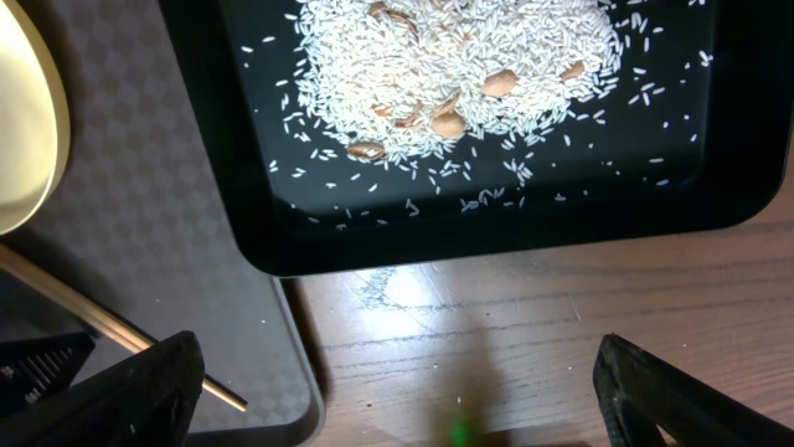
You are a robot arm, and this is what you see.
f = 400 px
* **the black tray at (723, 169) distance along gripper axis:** 13.1 cm
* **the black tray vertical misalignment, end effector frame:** 0.9 cm up
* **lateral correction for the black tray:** right
